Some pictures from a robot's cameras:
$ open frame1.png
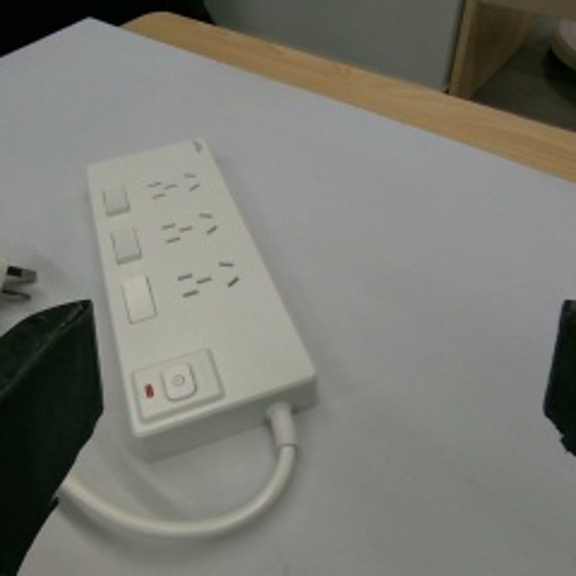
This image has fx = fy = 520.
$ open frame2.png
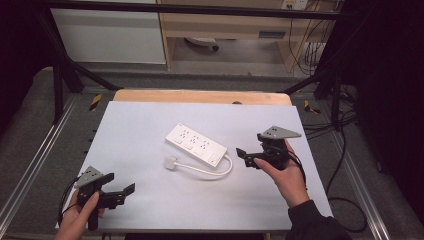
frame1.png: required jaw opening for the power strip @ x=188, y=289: 0.08 m
